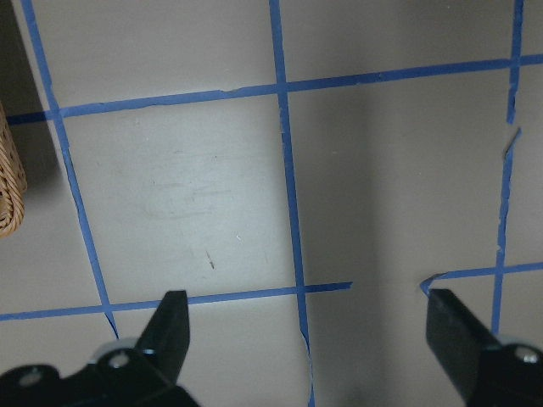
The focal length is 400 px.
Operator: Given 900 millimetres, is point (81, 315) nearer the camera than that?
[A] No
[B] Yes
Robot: B
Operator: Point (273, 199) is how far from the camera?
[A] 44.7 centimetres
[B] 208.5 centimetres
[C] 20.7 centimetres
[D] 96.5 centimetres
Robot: A
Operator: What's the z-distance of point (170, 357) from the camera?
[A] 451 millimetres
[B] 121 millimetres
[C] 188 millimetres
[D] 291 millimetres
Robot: B
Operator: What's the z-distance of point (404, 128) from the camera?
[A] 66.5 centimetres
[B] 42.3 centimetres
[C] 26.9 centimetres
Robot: B
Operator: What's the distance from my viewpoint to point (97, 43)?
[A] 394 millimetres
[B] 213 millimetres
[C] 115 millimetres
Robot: A
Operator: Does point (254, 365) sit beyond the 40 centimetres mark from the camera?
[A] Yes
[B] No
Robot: A
